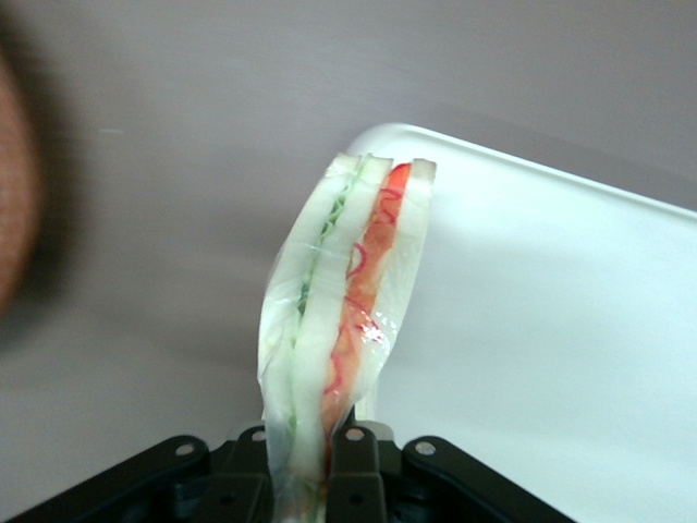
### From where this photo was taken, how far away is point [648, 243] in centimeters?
Roughly 27.5 centimetres from the viewpoint.

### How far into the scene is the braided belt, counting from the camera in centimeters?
I don't see the braided belt anywhere in the frame.

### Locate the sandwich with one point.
[343, 317]

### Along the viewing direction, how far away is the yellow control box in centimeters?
I can't find the yellow control box in this picture.

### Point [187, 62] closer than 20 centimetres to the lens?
No

